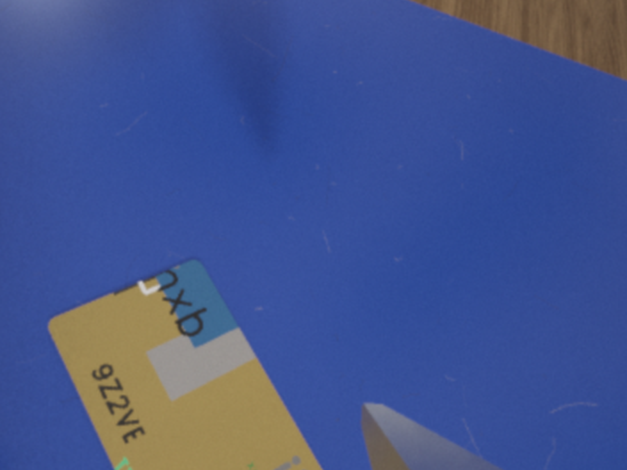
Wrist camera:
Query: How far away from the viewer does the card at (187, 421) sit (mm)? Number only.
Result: 168
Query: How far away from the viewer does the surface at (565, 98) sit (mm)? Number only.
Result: 304
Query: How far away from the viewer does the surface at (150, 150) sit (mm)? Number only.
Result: 212
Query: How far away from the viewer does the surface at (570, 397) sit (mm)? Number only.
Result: 219
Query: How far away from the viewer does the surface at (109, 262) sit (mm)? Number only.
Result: 185
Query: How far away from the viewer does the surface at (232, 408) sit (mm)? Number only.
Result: 175
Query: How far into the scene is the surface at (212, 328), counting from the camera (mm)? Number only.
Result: 185
